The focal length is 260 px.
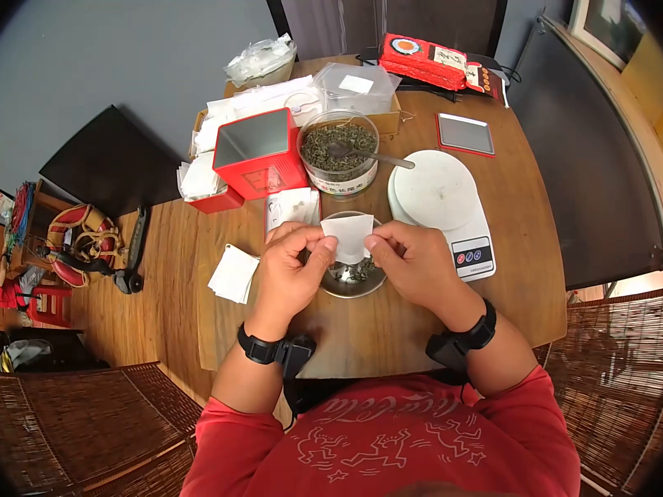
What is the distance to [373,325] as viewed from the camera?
1.191 feet

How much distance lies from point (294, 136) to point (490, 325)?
369 millimetres

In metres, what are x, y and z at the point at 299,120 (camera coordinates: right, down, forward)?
(-0.052, -0.216, 0.391)

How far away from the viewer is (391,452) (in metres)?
0.226

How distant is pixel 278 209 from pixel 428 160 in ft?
0.853

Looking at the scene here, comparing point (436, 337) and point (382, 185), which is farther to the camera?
point (382, 185)

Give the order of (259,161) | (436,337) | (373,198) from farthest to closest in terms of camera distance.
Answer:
(373,198) → (259,161) → (436,337)

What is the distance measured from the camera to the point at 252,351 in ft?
0.954

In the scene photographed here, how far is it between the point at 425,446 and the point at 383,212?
1.131ft

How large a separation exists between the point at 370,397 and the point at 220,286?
1.054ft

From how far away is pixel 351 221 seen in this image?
0.281 m

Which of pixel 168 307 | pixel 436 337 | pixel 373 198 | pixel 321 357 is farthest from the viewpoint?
pixel 168 307

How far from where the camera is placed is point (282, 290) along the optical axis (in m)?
0.279

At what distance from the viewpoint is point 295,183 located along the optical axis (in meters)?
0.398

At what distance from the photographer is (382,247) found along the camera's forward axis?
0.288 meters

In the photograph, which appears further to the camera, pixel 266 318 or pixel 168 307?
pixel 168 307

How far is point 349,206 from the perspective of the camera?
0.412m

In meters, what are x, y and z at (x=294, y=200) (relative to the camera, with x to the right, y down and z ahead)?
(-0.061, -0.079, 0.410)

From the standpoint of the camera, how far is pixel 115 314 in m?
1.163

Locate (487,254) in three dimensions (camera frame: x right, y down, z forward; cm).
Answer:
(24.7, 0.9, 34.9)

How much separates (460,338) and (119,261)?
1.891 meters

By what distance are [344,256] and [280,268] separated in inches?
3.45

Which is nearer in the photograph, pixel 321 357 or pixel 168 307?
pixel 321 357
